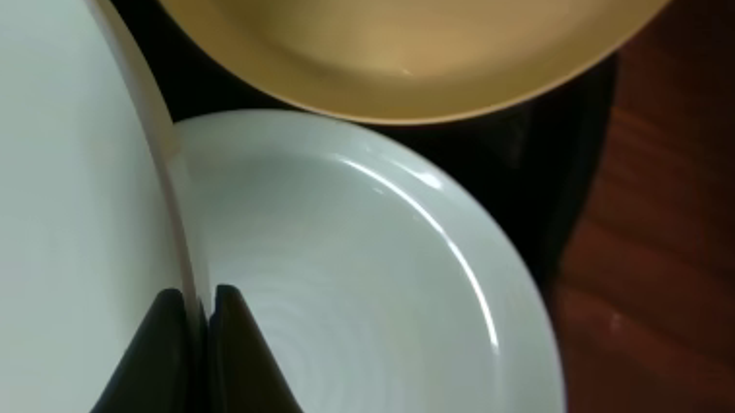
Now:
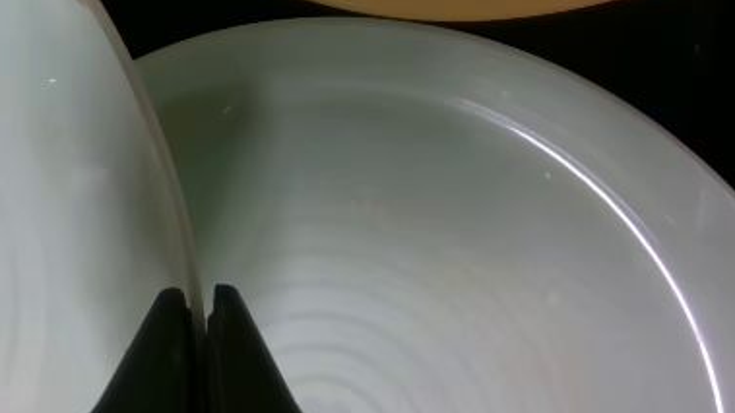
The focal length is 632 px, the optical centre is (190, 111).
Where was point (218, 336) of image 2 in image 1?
on the gripper
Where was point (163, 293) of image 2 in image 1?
on the gripper
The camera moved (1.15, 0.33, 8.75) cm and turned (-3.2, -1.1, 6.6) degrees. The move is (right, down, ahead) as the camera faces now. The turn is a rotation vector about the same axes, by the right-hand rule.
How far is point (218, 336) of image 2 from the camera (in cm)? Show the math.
Match in image 1: it moves with the camera, so can't triangulate
Depth ≈ 7.7 cm
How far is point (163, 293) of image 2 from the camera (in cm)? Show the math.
Match in image 1: it moves with the camera, so can't triangulate
Depth ≈ 9.0 cm
